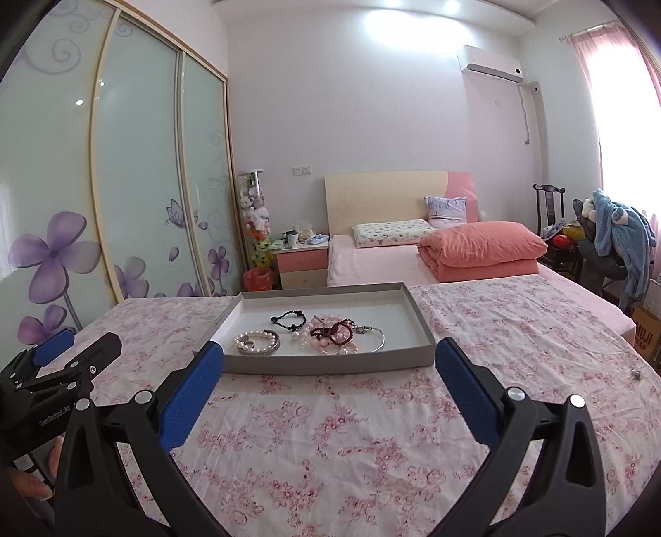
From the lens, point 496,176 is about 2.2 meters away.
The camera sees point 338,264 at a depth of 1.6 meters.
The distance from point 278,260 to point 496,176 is 2.4 meters.
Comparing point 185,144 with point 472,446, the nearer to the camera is point 472,446.
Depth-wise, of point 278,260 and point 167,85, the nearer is point 167,85.
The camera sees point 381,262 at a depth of 1.6 meters.
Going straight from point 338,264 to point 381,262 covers 0.3 meters.
